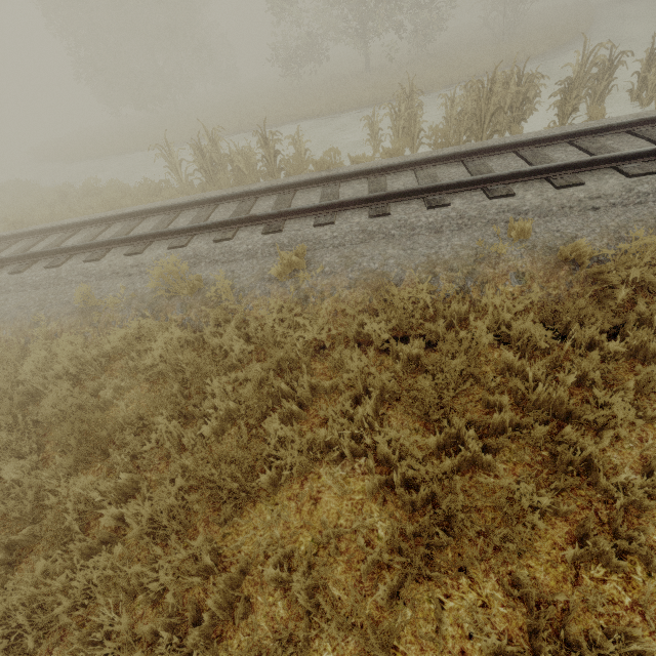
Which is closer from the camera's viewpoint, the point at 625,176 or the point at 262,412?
the point at 262,412

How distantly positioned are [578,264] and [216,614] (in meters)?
5.37

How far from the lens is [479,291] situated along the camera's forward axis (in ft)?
14.5

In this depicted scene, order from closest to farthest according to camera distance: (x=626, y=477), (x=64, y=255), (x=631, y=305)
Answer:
(x=626, y=477) → (x=631, y=305) → (x=64, y=255)

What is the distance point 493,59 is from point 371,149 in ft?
43.6

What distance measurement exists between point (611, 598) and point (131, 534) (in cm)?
361

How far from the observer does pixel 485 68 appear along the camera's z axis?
17.7 meters

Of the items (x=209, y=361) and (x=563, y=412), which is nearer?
(x=563, y=412)

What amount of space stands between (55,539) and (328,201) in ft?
19.3

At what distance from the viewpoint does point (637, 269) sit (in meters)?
3.90

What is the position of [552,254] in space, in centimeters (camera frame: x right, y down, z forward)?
(300, -98, 438)

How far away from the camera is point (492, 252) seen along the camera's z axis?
15.1 ft

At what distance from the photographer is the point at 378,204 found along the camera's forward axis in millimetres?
5969

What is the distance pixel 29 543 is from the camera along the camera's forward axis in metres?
3.33

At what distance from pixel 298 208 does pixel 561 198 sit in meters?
4.29

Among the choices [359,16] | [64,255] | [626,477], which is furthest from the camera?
[359,16]

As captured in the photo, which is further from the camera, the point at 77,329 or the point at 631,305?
the point at 77,329

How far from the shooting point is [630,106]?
9773 millimetres

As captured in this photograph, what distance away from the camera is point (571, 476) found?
2.85 metres

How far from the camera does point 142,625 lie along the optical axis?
2486mm

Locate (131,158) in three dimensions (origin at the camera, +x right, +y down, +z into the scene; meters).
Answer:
(-12.26, -10.59, 20.48)

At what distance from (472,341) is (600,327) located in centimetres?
136
